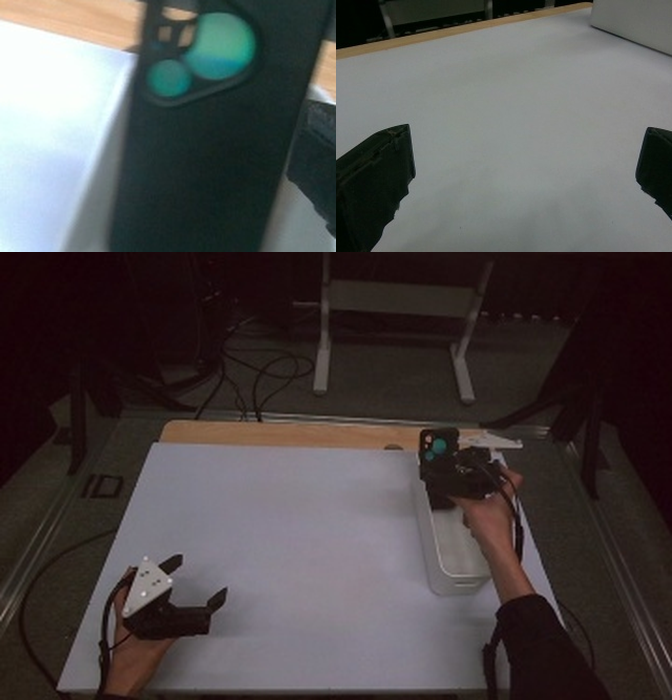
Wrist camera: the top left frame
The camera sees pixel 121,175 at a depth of 188 mm.
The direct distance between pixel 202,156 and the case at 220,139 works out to 12 mm.
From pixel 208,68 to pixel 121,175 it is 69 mm.
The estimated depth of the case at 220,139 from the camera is 178 mm.
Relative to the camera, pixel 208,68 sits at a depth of 168 mm.
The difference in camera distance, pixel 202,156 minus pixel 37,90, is -100 mm.
